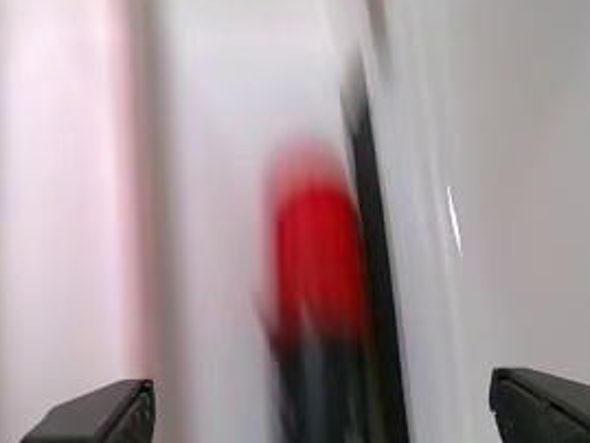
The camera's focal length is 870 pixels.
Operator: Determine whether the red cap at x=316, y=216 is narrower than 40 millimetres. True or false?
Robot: true
